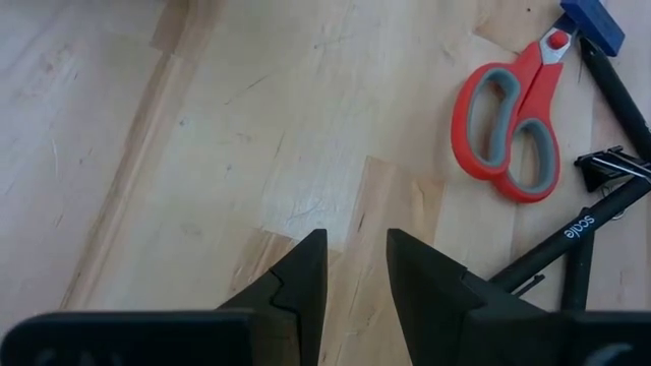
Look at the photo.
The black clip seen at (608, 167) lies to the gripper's right.
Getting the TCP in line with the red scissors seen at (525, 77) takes 9.9cm right and 5.0cm up.
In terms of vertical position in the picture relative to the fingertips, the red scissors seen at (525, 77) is further up.
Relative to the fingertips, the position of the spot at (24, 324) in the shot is lower.
